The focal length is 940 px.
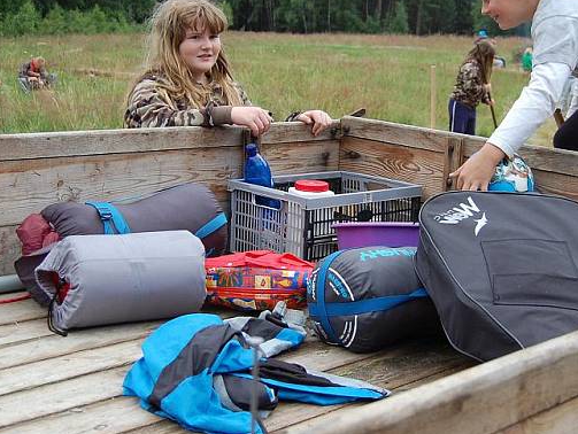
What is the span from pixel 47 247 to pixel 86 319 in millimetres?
345

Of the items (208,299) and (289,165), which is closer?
(208,299)

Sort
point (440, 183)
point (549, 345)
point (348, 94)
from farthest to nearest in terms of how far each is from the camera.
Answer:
point (348, 94), point (440, 183), point (549, 345)

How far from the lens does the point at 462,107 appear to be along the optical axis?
1138cm

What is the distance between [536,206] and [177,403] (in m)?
1.39

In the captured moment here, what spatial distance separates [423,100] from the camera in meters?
17.8

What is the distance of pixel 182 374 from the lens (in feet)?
8.17

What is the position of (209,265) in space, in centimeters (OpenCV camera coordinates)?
(-29, 18, 340)

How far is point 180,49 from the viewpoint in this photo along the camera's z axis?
4.40 m

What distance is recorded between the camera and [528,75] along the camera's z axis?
27.0 metres

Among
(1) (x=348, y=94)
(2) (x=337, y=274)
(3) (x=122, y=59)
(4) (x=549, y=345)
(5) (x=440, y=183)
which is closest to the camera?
(4) (x=549, y=345)

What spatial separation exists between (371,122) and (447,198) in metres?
1.34

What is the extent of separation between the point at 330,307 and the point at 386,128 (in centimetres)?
151

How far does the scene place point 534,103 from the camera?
11.5ft

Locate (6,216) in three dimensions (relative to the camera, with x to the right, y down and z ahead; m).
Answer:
(-1.03, 0.00, 3.41)

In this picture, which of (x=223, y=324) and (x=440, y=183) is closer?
(x=223, y=324)

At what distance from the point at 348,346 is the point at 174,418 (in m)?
0.78

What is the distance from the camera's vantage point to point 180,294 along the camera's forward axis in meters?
3.18

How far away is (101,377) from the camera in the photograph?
2694 millimetres

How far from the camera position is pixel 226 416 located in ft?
7.82

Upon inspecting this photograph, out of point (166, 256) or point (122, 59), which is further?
point (122, 59)

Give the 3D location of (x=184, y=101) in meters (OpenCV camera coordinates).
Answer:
(-0.48, -0.53, 4.29)

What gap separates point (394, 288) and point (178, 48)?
6.36 feet
